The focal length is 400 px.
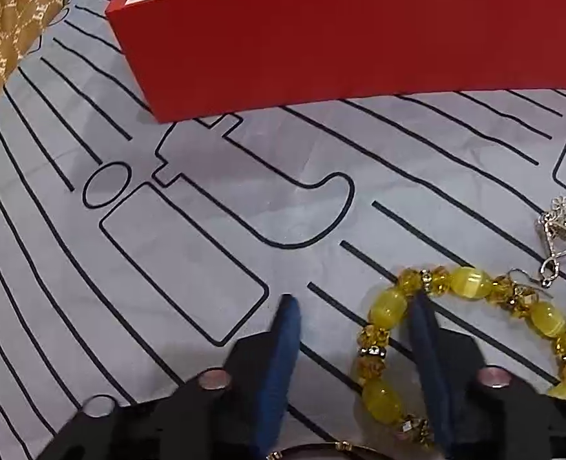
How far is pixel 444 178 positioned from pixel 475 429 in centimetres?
10.3

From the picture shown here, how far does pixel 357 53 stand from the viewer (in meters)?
0.146

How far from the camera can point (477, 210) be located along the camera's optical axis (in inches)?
5.30

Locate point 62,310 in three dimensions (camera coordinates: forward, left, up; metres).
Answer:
(0.143, 0.092, -0.034)

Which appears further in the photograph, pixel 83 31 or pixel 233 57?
pixel 83 31

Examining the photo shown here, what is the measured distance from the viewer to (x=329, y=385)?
118mm

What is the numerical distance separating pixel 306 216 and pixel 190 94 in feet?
0.254

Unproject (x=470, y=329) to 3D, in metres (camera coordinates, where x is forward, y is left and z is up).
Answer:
(0.116, -0.059, -0.033)

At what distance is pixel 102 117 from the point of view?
19.3cm

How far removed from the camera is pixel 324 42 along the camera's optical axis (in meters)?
0.143

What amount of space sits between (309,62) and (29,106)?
0.191 meters

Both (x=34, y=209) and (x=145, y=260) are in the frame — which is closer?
(x=145, y=260)

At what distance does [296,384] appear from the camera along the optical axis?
0.393 ft

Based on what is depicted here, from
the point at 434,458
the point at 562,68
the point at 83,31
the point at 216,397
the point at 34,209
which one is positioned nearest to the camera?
the point at 216,397

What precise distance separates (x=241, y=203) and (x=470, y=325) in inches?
3.71

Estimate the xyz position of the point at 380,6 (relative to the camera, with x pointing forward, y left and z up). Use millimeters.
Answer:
(125, -33, 82)

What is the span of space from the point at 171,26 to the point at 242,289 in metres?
0.101

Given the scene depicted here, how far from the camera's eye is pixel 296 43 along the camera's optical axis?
0.143m

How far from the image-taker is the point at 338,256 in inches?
5.39

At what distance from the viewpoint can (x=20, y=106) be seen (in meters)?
0.216

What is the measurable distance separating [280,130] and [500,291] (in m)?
0.109

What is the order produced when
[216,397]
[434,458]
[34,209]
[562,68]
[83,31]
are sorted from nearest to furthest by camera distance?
[216,397] < [434,458] < [562,68] < [34,209] < [83,31]

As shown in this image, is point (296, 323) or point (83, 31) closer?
point (296, 323)
